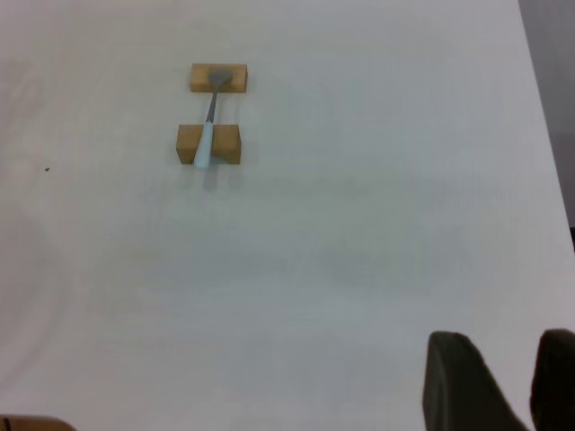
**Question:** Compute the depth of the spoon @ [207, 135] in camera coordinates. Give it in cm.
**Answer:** Depth: 54.2 cm.

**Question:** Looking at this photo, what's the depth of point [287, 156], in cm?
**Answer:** 57.0 cm, roughly.

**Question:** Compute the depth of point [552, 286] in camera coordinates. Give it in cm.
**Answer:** The camera is 49.6 cm from point [552, 286].

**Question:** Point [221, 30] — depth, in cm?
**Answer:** About 66.0 cm.

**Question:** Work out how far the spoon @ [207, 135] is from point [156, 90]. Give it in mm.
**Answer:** Roughly 117 mm in a straight line.

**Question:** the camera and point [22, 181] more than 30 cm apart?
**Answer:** Yes

